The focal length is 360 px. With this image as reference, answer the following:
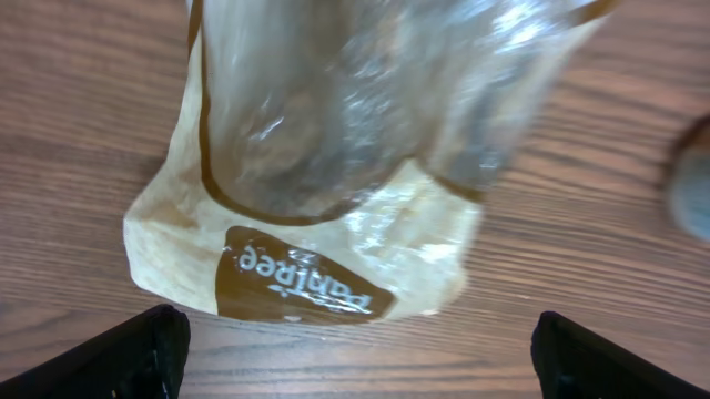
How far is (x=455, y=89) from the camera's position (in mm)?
153

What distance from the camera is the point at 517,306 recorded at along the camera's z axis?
198 millimetres

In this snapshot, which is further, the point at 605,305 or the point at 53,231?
the point at 605,305

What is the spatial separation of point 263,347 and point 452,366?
0.362 feet

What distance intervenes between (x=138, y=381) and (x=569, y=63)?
185 mm

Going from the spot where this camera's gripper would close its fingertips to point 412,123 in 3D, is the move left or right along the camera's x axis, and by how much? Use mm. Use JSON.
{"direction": "right", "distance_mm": 25}

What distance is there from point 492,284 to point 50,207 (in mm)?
220

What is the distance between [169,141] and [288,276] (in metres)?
0.080

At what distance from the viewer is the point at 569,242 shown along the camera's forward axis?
0.183m

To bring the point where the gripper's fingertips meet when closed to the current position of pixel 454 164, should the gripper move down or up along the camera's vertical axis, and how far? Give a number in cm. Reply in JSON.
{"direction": "up", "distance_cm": 5.0}

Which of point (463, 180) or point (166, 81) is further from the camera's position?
point (463, 180)

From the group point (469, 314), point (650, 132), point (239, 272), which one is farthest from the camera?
point (469, 314)

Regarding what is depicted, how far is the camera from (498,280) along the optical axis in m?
0.191

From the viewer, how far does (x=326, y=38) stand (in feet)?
0.472

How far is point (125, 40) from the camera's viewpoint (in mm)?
141

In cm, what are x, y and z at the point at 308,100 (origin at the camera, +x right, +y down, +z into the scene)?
(-2.0, -4.2, 15.3)

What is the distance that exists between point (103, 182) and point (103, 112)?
0.106 feet

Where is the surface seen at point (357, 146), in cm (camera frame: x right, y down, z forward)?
(0.1, -2.4, 16.0)

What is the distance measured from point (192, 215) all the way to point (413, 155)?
0.317 ft

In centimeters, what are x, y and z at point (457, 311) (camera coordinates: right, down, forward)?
(5.5, 6.1, 19.7)

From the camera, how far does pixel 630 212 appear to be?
0.178 m

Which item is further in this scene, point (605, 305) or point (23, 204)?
point (605, 305)

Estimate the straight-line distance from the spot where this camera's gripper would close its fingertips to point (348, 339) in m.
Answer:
0.116

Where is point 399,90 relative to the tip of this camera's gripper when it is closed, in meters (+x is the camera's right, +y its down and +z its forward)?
(0.019, -0.080, 0.057)

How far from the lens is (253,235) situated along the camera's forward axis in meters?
0.141

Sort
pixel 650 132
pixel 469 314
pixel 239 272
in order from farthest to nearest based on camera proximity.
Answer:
pixel 469 314, pixel 650 132, pixel 239 272

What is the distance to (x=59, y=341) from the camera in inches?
7.70
